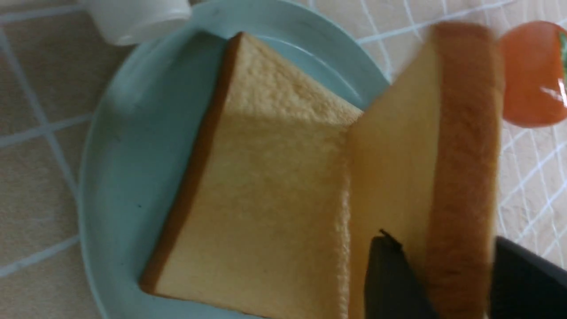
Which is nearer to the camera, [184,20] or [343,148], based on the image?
[184,20]

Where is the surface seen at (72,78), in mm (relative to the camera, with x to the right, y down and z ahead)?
(-80, -32, 150)

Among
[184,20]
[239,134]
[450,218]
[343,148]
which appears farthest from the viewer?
[343,148]

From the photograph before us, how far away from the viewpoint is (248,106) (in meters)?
0.171

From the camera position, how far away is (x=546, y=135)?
466 mm

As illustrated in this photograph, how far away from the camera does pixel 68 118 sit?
5.83 inches

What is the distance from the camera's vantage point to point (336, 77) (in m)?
0.233

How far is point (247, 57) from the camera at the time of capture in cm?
17.3

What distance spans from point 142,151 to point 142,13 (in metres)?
0.054

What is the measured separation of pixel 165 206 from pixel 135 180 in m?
0.016

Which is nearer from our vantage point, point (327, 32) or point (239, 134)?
point (239, 134)

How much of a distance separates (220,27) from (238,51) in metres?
0.023

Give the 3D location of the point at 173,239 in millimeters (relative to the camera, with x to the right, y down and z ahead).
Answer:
(-42, 28, 148)

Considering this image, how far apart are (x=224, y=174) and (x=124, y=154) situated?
0.039 meters

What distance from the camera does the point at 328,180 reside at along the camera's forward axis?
0.194m

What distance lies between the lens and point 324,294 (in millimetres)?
190

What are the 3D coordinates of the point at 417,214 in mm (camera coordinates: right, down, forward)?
(36, 14, 109)

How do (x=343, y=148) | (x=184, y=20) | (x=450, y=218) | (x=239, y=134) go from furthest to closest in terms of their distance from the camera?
(x=343, y=148), (x=239, y=134), (x=184, y=20), (x=450, y=218)

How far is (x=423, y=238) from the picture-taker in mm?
102

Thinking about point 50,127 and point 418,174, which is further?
point 50,127

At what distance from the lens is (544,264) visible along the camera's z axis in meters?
0.096

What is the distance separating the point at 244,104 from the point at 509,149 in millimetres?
333

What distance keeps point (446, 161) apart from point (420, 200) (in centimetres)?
1.4
